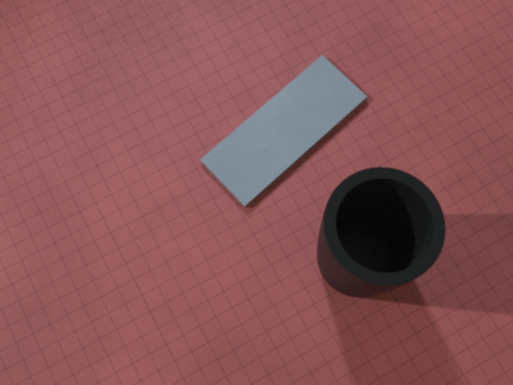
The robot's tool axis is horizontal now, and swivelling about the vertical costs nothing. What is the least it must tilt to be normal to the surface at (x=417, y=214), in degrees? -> 2 deg
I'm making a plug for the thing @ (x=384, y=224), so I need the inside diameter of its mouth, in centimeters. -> 3.9 centimeters
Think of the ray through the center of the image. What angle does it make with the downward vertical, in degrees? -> 17 deg
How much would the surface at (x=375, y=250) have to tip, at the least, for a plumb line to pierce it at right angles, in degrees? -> 0 deg
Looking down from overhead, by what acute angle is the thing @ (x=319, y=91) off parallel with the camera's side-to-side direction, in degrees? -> 43 deg
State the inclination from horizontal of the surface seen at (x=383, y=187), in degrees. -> 88 deg
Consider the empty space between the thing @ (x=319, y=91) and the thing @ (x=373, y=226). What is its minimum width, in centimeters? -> 3.6 centimeters
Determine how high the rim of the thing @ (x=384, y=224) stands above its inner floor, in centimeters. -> 6.4 centimeters
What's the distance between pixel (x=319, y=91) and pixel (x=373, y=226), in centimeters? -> 7.9 centimeters
